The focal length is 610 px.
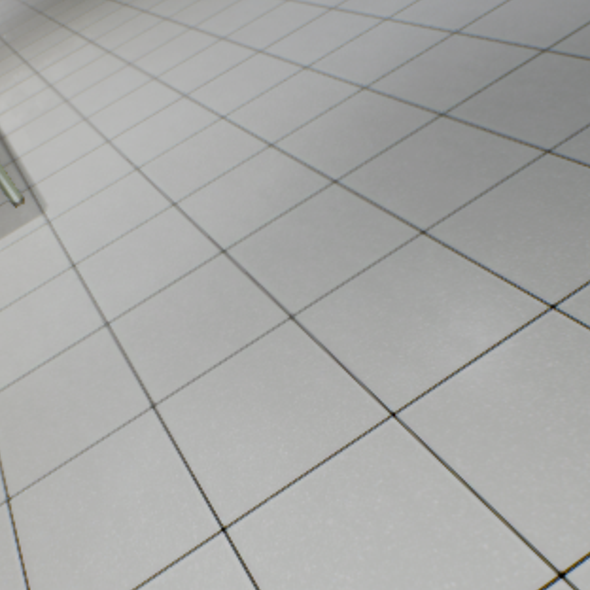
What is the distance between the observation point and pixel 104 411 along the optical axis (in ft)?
5.88

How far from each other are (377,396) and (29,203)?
2316 millimetres

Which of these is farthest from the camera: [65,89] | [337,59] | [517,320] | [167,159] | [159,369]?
[65,89]

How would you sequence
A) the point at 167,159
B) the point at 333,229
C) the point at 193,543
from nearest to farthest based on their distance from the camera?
the point at 193,543
the point at 333,229
the point at 167,159

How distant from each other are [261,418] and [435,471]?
0.48 m

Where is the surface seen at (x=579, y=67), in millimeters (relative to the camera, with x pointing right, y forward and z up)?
(1018, 2448, 811)

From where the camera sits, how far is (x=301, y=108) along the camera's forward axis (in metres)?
2.90

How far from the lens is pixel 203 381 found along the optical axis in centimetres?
177

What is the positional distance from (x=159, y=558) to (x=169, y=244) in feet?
4.33

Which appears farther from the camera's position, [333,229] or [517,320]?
[333,229]

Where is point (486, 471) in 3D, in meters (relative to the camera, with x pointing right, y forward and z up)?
(0.41, 1.34, -0.39)

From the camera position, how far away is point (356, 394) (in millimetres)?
1587

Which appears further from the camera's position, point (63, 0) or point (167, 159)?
point (63, 0)

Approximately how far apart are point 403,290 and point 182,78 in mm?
2445

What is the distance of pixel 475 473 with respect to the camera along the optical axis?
1.34 metres

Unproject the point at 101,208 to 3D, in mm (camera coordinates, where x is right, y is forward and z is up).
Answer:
(-909, 2784, 390)

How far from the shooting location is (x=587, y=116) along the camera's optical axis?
221cm

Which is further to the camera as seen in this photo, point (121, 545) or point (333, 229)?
point (333, 229)

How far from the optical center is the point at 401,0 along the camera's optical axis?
136 inches

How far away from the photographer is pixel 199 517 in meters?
1.43

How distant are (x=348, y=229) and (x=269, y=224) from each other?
33 cm

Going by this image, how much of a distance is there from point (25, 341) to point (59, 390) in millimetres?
381

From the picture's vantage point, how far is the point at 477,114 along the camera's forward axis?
2.42 meters
